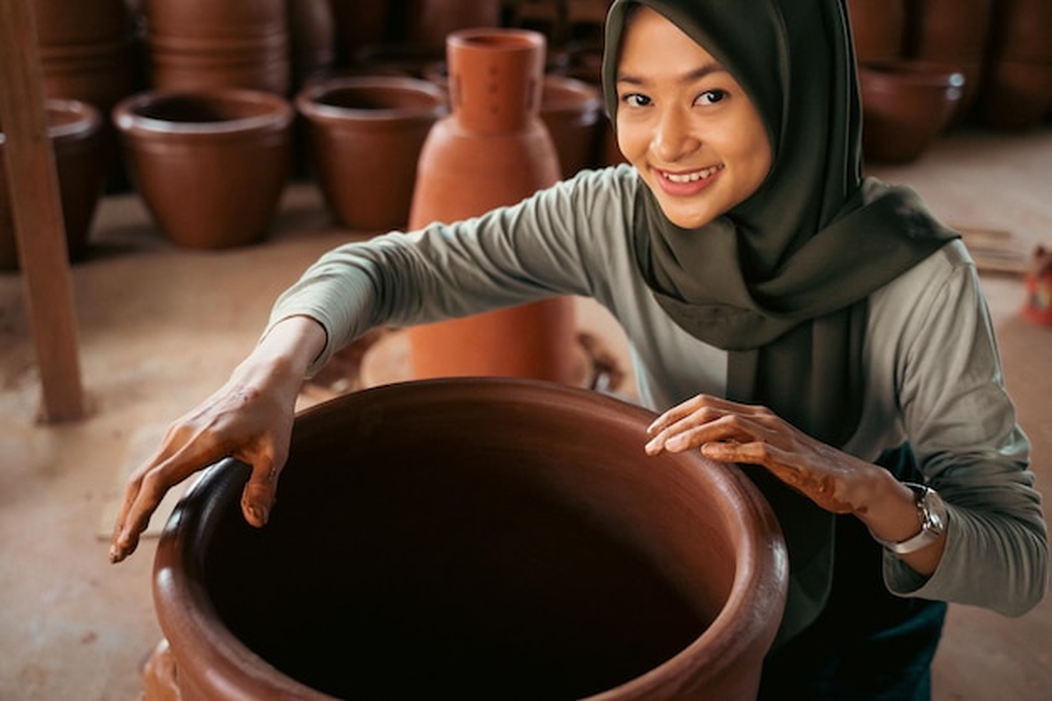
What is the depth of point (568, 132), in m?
3.811
